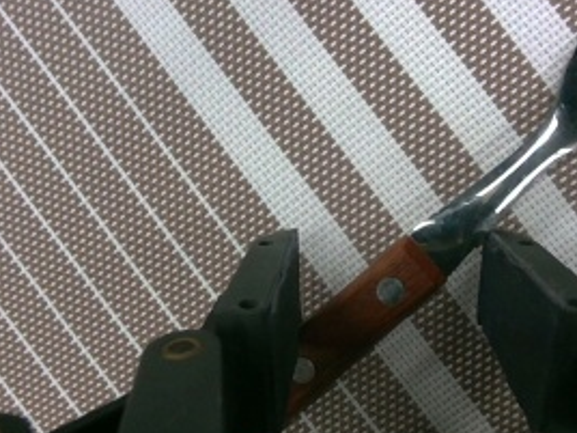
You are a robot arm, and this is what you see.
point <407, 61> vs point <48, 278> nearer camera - Point <407, 61>.
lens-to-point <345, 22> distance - 11.6 centimetres.
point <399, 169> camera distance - 11.4 centimetres.
